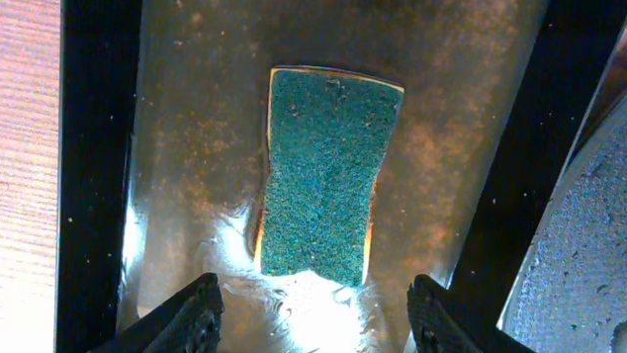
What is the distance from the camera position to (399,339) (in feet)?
0.606

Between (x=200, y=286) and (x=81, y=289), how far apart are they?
3.90 inches

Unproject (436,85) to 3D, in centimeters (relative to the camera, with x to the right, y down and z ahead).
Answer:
(5.8, -4.3, 15.0)

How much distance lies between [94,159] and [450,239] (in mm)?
172

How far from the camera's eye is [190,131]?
0.512ft

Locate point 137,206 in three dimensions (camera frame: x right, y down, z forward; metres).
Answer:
(-0.089, 0.015, 0.163)

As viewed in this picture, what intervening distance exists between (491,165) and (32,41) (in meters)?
0.225

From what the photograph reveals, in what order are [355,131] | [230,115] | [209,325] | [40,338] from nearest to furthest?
1. [209,325]
2. [355,131]
3. [230,115]
4. [40,338]

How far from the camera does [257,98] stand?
15.2cm

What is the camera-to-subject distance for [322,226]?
0.136 meters

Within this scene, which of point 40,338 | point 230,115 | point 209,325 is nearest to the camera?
point 209,325

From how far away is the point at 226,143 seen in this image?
0.517ft

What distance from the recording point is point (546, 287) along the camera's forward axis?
17.6 cm

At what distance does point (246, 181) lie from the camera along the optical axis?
0.162m

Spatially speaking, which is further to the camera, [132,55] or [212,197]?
[212,197]

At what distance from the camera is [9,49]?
148 millimetres

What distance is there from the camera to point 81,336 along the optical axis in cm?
15.2

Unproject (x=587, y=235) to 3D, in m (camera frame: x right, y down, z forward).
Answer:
(0.147, 0.032, 0.169)

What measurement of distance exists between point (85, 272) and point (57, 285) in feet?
0.048

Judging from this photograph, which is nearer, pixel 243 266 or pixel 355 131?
pixel 355 131

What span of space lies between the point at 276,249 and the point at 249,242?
0.035m

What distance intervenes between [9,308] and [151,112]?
146mm

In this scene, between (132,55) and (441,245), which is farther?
(441,245)
